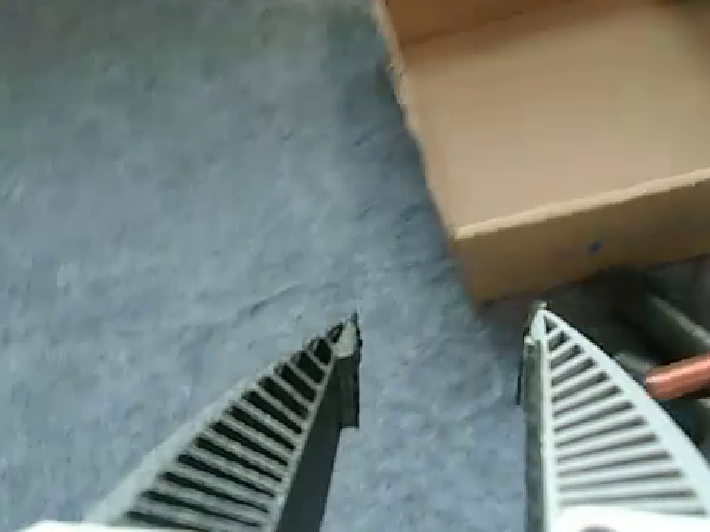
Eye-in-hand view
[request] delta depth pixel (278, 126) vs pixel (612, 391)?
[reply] 21.7 centimeters
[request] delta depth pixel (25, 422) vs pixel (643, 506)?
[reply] 19.1 centimeters
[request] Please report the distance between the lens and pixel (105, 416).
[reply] 27.2 centimeters
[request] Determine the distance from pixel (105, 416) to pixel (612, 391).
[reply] 21.5 centimeters
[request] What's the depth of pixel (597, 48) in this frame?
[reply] 29.8 centimeters
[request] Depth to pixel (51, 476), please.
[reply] 26.5 centimeters
